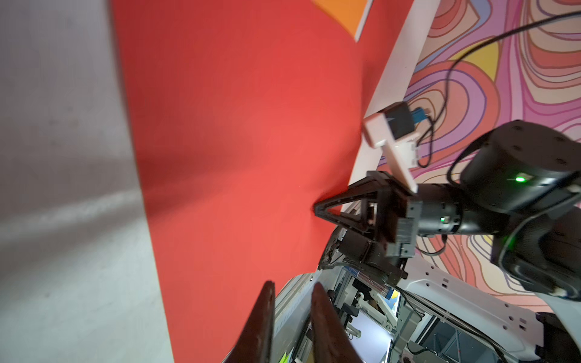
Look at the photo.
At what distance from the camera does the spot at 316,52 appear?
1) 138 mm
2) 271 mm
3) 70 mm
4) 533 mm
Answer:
1) 138 mm
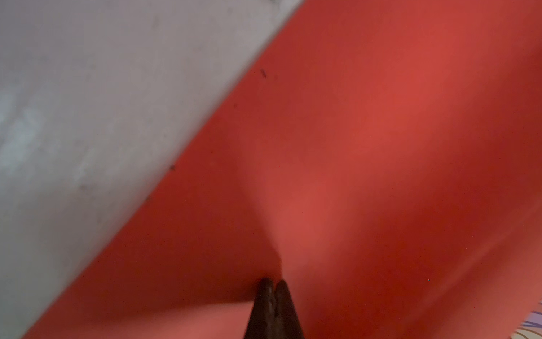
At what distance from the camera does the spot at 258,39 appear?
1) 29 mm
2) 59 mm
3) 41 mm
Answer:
2) 59 mm
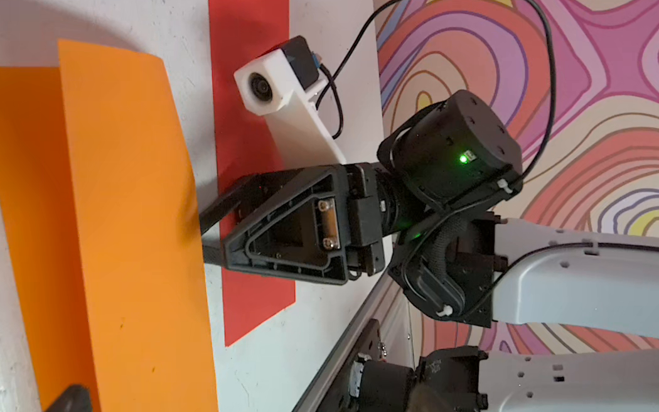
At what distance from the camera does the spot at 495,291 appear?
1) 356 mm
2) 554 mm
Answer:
1) 356 mm
